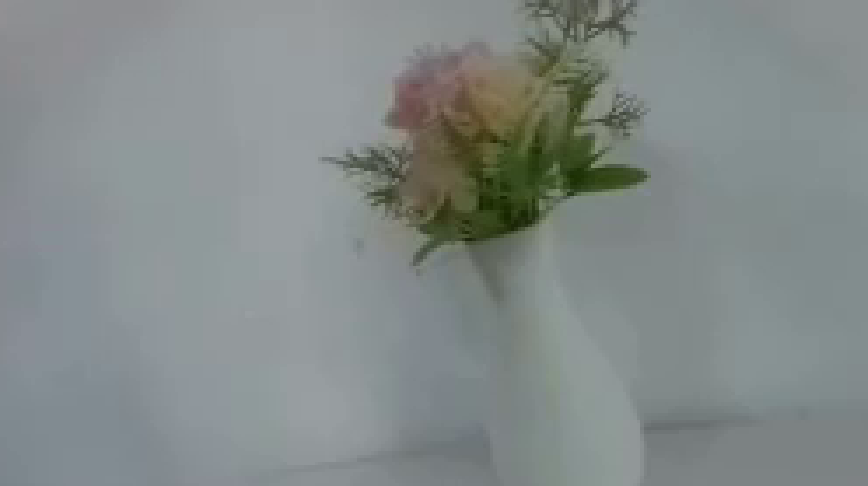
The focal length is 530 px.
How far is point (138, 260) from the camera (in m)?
0.640
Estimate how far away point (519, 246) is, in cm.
30.2
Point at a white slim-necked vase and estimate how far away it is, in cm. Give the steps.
Location: (558, 389)
Edge pixels: (487, 397), (610, 359)
Size in pixels = sqrt((610 - 487)^2 + (397 - 359)^2) = 129 px
Actual size ≈ 8.1 cm
Depth = focal length * actual size / size in pixels = 530 * 8.1 / 129 = 33.3 cm
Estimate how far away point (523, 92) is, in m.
0.230
